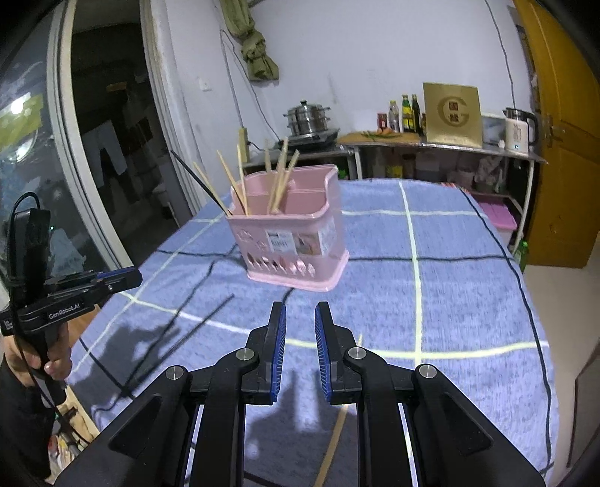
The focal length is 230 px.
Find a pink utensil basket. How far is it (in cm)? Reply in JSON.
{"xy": [296, 247], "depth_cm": 28.1}
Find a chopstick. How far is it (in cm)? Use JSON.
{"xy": [242, 206], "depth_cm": 33.7}
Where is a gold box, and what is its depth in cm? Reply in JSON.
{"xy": [453, 110], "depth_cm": 73.5}
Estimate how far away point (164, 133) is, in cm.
109.7
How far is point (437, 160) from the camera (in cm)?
116.8
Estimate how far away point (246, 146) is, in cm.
136.9
